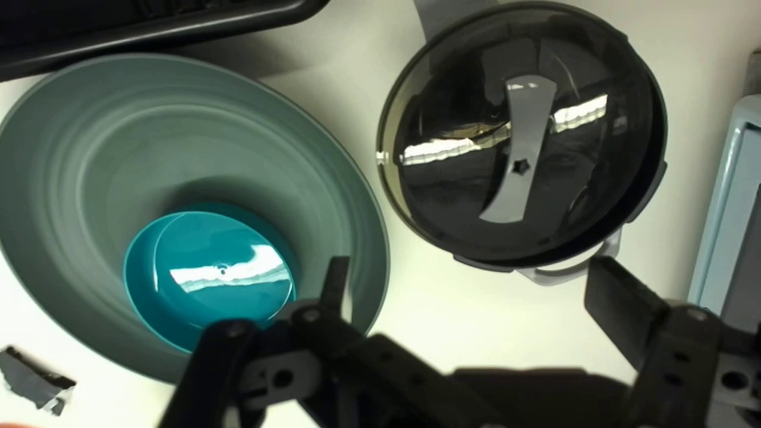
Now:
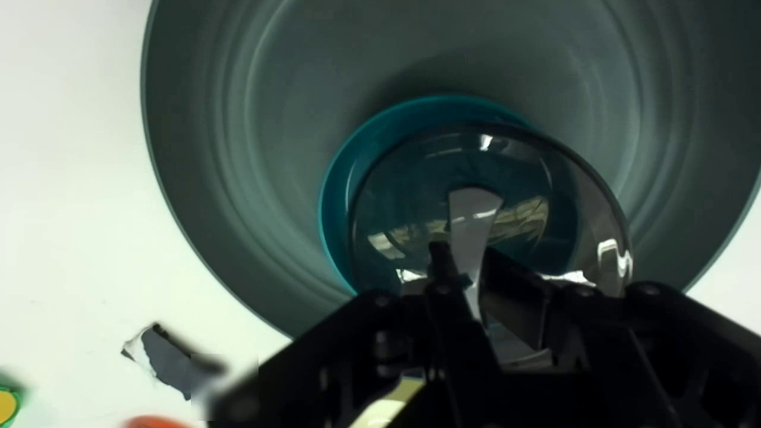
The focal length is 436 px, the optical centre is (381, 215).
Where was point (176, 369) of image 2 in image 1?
[28, 383]
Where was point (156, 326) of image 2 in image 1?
[9, 348]
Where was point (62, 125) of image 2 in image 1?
out of view
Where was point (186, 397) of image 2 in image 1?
[38, 406]
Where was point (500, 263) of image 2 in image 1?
on the gripper
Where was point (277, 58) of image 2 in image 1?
[95, 169]
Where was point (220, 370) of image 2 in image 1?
[66, 383]
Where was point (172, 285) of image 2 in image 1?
[22, 316]
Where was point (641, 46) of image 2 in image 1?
[327, 184]
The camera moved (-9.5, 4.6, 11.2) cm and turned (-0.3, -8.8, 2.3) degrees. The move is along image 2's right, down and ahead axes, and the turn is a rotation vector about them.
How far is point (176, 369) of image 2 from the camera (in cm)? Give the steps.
In image 1: (28, 383)
Lens distortion: small
Without the rotation = (28, 383) rotated by (0.3, 8.8, -2.3) degrees = (134, 375)
Shift in x = 134 - 176 = -42 px
Pixels from centre = 134 - 381 = -247 px
Depth = (focal length * move right - pixels from centre * move ahead) / shift = (436 * (-9.5) - (-247) * 11.2) / (-42) = (-4142 - (-2766.4)) / (-42) = -1375.6 / (-42) = 32.8 cm
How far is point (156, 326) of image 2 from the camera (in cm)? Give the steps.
In image 1: (9, 348)
Lens distortion: small
Without the rotation = (9, 348) rotated by (0.3, 8.8, -2.3) degrees = (117, 344)
Shift in x = 117 - 156 = -39 px
Pixels from centre = 117 - 381 = -264 px
Depth = (focal length * move right - pixels from centre * move ahead) / shift = (436 * (-9.5) - (-264) * 11.2) / (-39) = (-4142 - (-2956.8)) / (-39) = -1185.2 / (-39) = 30.4 cm
